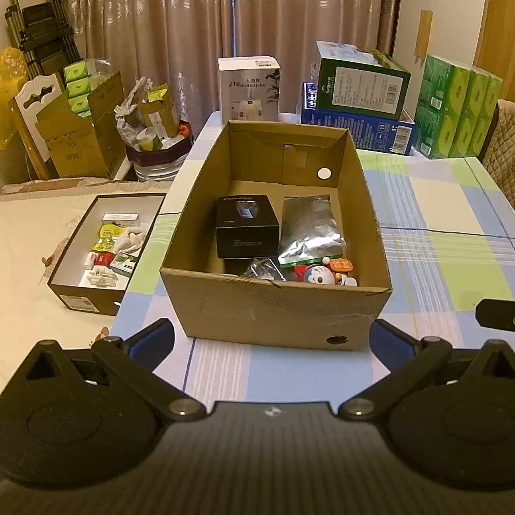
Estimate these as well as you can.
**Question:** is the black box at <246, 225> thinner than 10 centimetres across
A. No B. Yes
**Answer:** B. Yes

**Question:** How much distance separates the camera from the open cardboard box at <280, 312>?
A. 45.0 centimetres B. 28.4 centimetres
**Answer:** B. 28.4 centimetres

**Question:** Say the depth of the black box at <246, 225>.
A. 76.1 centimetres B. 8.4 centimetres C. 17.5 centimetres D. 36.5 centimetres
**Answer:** D. 36.5 centimetres

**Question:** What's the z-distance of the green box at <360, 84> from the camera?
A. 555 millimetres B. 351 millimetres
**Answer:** A. 555 millimetres

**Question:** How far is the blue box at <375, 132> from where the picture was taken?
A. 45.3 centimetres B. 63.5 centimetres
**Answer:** B. 63.5 centimetres

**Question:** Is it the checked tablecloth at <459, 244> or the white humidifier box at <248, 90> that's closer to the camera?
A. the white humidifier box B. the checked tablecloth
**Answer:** B. the checked tablecloth

